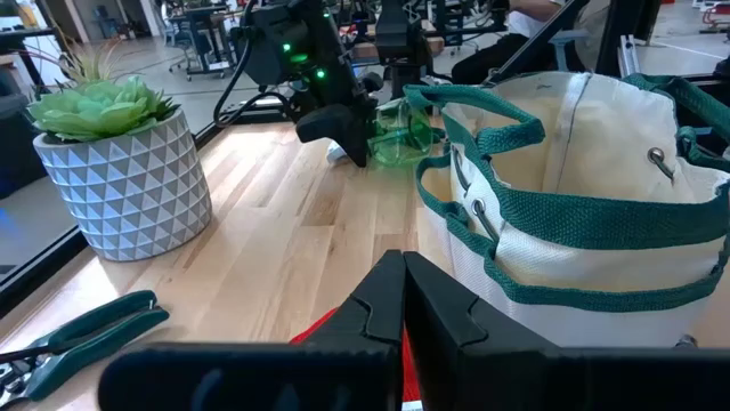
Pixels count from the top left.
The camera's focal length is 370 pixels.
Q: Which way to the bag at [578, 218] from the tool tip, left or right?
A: Right
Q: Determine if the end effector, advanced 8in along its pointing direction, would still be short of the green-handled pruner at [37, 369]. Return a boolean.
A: False
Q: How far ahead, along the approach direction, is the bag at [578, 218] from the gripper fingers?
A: Roughly 4.1cm
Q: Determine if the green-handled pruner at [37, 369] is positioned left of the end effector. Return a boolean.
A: True
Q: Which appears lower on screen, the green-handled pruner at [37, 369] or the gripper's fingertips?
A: The green-handled pruner at [37, 369]
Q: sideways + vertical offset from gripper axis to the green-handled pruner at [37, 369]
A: 25.0cm to the left, 14.5cm down
